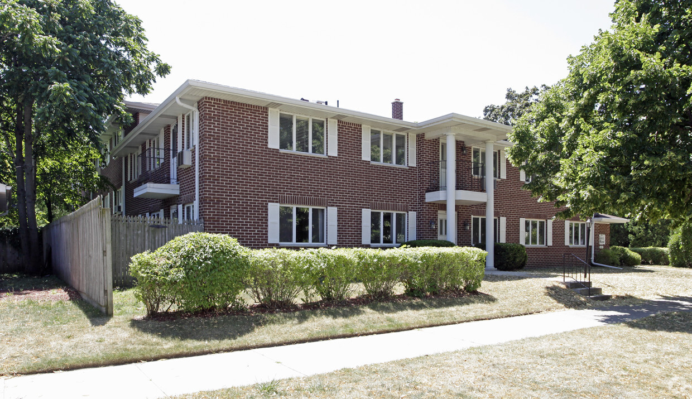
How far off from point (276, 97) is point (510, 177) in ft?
39.3

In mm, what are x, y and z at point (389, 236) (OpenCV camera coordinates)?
(1532, 1305, 17625)

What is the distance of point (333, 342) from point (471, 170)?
14187 mm

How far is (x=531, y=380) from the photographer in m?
5.50

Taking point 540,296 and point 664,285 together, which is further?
point 664,285

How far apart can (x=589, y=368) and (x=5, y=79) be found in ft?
58.4

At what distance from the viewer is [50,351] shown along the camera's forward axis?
20.1 ft

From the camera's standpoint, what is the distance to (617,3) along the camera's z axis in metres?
12.4

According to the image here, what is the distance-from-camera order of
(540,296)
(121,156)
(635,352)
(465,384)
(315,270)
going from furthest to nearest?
1. (121,156)
2. (540,296)
3. (315,270)
4. (635,352)
5. (465,384)

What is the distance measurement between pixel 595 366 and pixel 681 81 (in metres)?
7.22

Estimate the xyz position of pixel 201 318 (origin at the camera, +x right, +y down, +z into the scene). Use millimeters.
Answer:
(-2365, 1941, 8125)

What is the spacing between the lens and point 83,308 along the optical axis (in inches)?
353

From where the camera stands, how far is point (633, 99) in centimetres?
1030

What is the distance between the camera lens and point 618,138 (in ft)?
33.9

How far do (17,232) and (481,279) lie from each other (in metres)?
17.6

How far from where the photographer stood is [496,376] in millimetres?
5641

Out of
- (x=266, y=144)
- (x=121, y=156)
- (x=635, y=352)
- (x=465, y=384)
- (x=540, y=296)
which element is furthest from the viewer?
(x=121, y=156)

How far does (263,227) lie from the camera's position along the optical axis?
1452 cm

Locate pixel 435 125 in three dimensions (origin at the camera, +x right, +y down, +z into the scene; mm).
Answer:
(3114, -2580, 17297)

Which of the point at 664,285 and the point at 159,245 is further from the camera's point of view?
the point at 664,285

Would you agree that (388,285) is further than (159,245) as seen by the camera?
No

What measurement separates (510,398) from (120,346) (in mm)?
4841

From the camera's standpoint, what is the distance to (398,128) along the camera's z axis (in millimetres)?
17656
